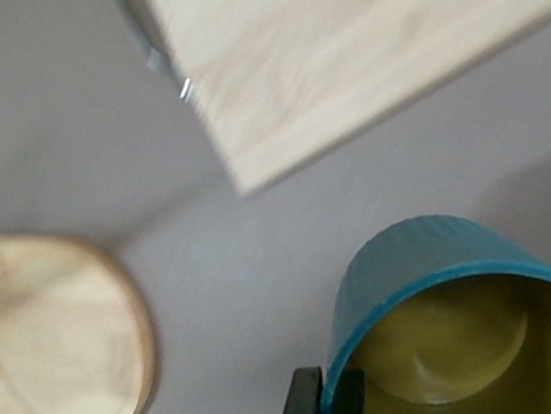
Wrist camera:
real distance the cup @ column 499, row 391 to pixel column 176, row 357 = 21.9 centimetres
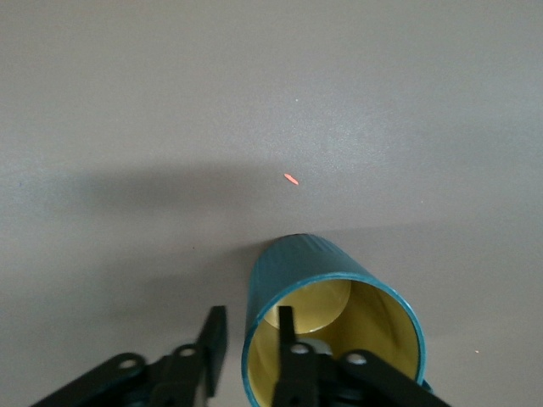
real distance the cup @ column 327, row 326 to pixel column 227, row 354 = 7.5 centimetres
